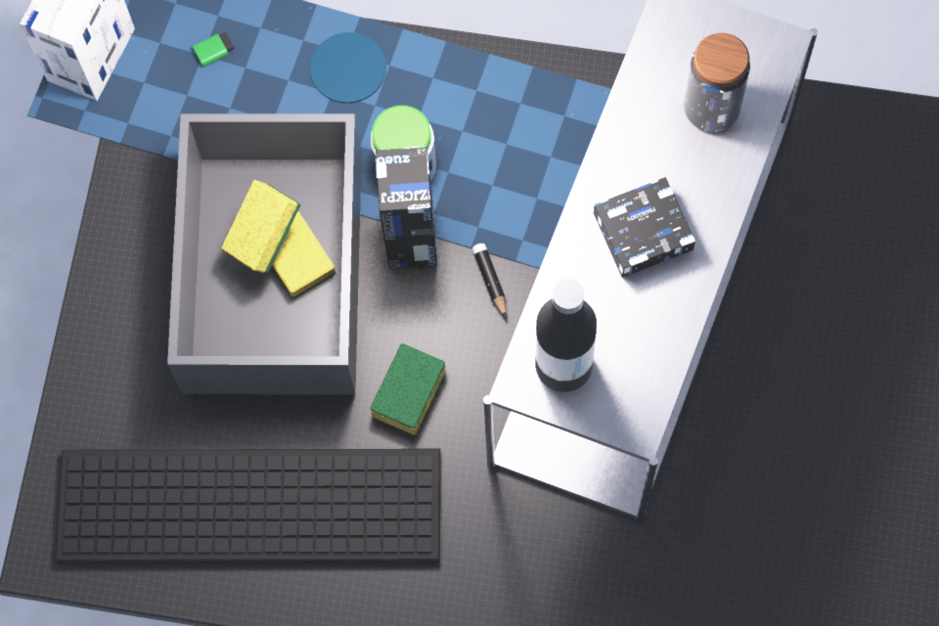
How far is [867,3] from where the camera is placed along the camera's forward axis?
11.226ft

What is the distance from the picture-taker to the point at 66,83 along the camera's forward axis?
8.963ft

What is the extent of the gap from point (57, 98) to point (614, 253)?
78.1 centimetres

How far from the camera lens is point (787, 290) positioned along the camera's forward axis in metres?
2.655

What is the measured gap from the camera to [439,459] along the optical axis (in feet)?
8.490

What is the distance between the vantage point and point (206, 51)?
9.011ft

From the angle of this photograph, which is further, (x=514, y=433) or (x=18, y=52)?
(x=18, y=52)

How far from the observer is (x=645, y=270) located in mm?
2378

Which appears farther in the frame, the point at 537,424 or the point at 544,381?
the point at 537,424

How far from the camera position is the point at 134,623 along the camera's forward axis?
3154 mm

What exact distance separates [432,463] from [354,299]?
208 millimetres

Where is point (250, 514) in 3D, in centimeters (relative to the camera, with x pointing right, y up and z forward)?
(-24.7, -22.7, 256.8)

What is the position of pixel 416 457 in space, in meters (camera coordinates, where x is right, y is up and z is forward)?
(-0.061, -0.164, 2.588)

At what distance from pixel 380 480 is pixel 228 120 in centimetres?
44.7

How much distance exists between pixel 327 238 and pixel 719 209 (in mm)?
517

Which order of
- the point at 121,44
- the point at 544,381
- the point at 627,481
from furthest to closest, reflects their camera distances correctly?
the point at 121,44 > the point at 627,481 > the point at 544,381

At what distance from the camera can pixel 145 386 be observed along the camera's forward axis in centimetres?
263.5

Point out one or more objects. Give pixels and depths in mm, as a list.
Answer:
- sponge [301, 260]: 2645 mm
